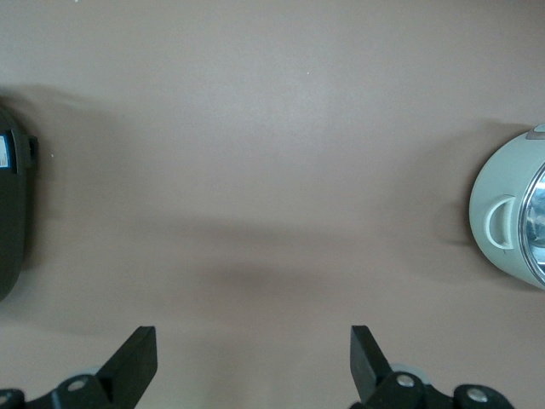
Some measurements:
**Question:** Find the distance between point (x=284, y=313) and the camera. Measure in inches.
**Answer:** 22.8

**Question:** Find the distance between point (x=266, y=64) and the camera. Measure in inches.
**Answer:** 20.1

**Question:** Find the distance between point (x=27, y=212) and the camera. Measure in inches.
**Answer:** 21.7

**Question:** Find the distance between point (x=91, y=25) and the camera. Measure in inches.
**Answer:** 19.8

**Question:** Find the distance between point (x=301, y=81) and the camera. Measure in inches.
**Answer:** 20.2

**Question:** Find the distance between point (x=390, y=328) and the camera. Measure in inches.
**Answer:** 22.9

